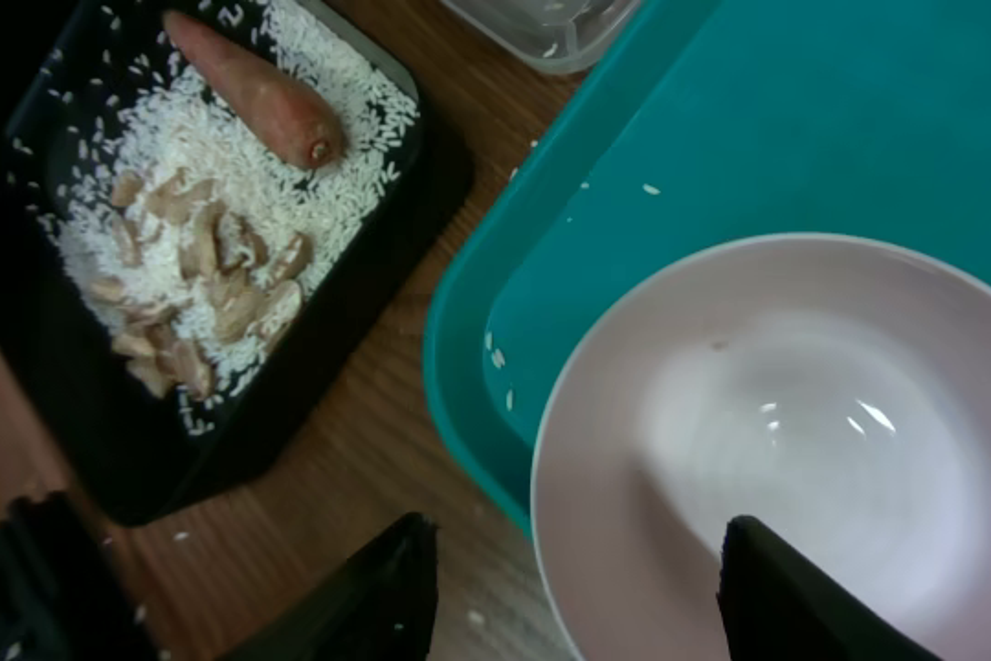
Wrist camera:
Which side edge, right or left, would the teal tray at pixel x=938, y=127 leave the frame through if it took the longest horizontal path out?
left
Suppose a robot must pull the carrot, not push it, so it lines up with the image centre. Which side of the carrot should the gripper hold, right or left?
right
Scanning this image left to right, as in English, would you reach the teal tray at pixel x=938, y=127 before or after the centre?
after
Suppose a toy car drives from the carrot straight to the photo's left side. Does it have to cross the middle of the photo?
no
